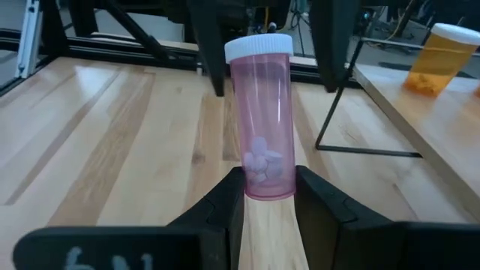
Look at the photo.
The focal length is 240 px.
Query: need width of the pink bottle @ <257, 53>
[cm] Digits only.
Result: 2.1
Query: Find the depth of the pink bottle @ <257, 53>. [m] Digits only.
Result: 0.085
